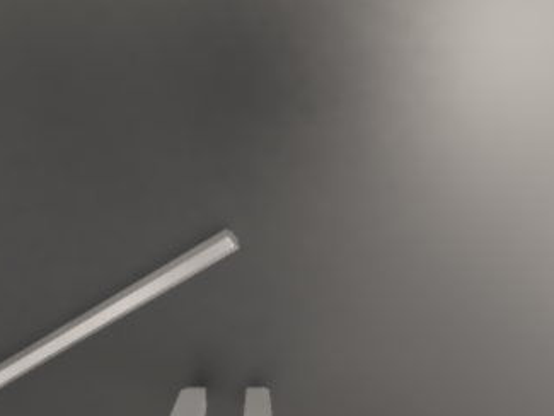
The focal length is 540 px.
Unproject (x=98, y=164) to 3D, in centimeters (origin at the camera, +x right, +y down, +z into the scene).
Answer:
(-2.9, -0.7, 8.8)

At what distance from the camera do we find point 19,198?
3.57 inches

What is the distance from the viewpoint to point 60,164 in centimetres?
8.8

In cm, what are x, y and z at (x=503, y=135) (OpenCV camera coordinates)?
(3.4, -1.1, 7.9)

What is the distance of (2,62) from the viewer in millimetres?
85

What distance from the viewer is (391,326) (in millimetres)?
90

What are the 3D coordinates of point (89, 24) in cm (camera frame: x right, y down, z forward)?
(-2.8, -2.7, 8.2)

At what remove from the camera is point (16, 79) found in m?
0.085

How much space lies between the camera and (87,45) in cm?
8.3

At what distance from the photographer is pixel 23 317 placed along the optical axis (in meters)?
0.097

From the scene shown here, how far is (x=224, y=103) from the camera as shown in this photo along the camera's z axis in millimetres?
83

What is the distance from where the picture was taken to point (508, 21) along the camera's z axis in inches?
2.96
